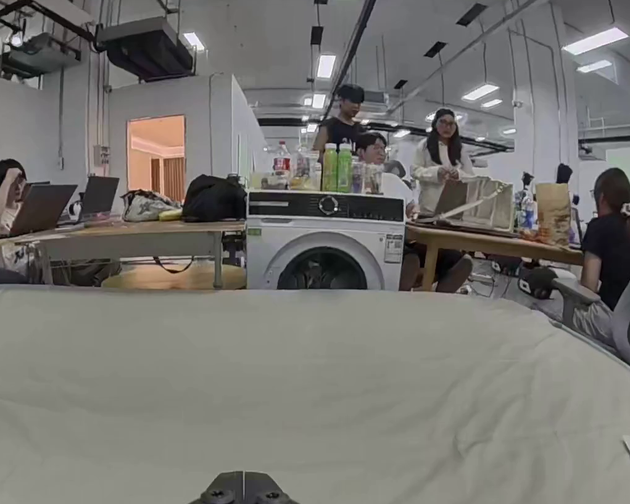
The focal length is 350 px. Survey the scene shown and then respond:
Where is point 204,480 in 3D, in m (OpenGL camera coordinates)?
(-0.091, -0.199, -0.250)

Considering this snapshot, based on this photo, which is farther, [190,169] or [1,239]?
[190,169]

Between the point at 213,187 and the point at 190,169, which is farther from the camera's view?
the point at 190,169

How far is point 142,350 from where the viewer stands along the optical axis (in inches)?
19.85

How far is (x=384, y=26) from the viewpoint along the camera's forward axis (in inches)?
287.05

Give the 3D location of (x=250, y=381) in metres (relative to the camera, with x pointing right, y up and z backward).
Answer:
(-0.084, -0.173, -0.440)

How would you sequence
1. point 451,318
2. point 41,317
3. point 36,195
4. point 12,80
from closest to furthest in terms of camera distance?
point 41,317 → point 451,318 → point 36,195 → point 12,80

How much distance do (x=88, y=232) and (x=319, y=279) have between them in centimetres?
84.0

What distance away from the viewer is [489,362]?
21.70 inches

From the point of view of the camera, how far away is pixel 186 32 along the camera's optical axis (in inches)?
249.56

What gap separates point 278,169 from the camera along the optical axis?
1597 millimetres

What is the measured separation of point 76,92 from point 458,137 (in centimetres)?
582.5

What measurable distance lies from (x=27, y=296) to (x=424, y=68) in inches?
366.92

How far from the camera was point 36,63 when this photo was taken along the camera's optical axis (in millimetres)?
3973

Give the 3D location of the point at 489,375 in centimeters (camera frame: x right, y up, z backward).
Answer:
(28.5, -17.9, -50.0)

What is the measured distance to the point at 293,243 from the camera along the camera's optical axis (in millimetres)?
1276

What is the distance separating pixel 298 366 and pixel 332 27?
839.1 cm

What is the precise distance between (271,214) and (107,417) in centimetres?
99.8

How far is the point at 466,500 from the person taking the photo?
24.9cm

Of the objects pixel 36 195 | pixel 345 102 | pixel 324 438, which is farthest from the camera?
pixel 345 102

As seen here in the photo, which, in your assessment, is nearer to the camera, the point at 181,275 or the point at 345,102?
the point at 181,275

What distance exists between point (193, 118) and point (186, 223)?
5.395m

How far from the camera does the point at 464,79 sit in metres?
7.286
